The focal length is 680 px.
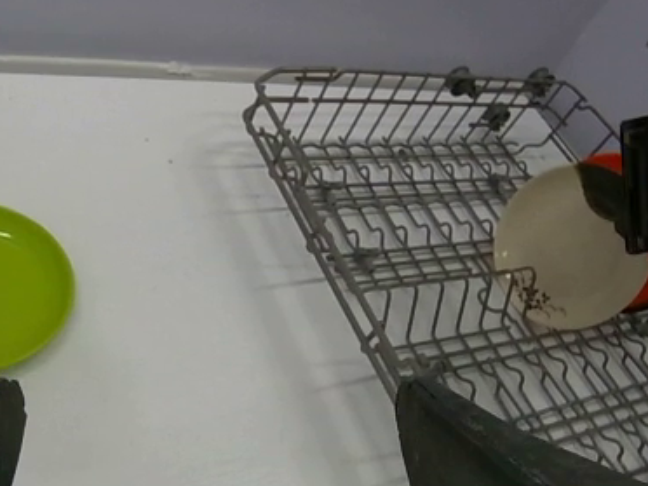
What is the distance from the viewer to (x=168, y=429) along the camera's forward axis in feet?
1.48

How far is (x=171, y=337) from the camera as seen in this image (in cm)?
50.4

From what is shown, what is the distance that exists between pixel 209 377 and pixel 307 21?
0.46 meters

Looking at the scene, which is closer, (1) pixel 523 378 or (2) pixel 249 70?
(1) pixel 523 378

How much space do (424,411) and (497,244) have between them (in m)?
0.59

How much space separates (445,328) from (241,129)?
28.2 cm

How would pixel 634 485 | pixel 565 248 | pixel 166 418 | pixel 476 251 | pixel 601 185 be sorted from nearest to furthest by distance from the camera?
1. pixel 634 485
2. pixel 166 418
3. pixel 601 185
4. pixel 565 248
5. pixel 476 251

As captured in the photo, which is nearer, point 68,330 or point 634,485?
point 634,485

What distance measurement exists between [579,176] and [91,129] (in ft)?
1.45

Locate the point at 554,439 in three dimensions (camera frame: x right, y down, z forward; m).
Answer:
(0.192, 0.166, 0.583)

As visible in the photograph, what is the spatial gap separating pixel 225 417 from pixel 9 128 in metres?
0.32

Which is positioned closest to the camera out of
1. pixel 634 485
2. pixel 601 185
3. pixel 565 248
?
pixel 634 485

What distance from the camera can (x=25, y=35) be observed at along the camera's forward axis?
65.3 centimetres

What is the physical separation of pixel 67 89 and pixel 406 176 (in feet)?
1.17

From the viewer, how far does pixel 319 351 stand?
552mm

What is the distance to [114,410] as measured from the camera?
0.45m

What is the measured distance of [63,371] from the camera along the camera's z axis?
44.7 centimetres

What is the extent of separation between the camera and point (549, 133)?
37.16 inches

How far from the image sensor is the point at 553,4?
3.064 feet

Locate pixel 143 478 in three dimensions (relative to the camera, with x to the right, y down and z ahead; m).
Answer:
(-0.117, 0.153, 0.422)

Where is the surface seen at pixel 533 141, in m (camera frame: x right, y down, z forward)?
(0.258, -0.123, 0.907)

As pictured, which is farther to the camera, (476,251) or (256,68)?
(256,68)

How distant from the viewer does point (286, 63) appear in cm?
82.5
